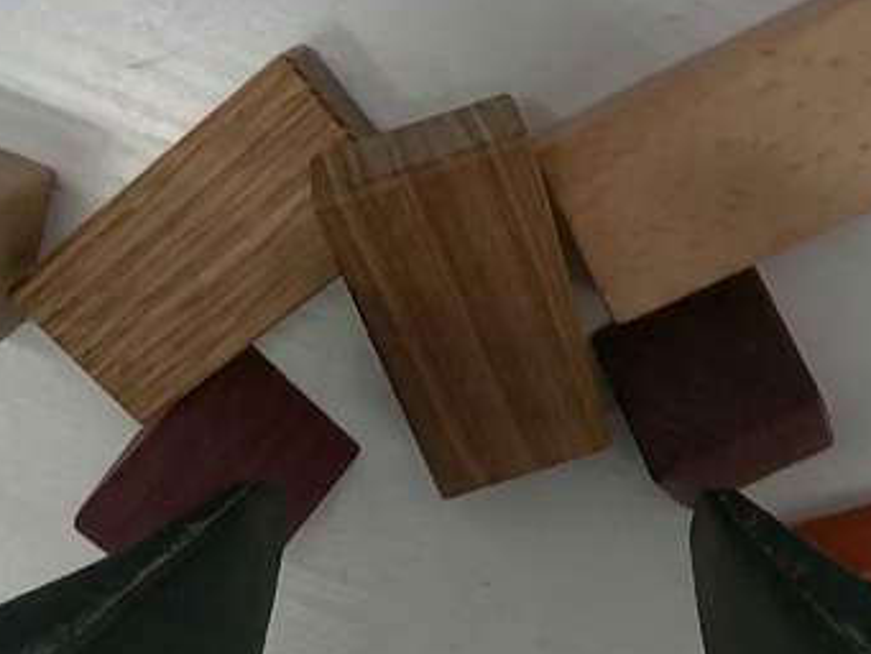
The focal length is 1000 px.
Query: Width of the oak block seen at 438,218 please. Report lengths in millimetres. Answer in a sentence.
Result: The span of the oak block seen at 438,218 from edge to edge is 29 mm.
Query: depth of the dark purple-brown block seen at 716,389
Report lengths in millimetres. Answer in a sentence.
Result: Seen from the camera, the dark purple-brown block seen at 716,389 lies at a depth of 162 mm.
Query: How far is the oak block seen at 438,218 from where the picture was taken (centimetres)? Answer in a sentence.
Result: The estimated depth of the oak block seen at 438,218 from the camera is 13.4 cm.
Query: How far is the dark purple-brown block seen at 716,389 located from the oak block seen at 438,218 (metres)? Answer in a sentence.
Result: Going straight from the dark purple-brown block seen at 716,389 to the oak block seen at 438,218 covers 0.056 m.
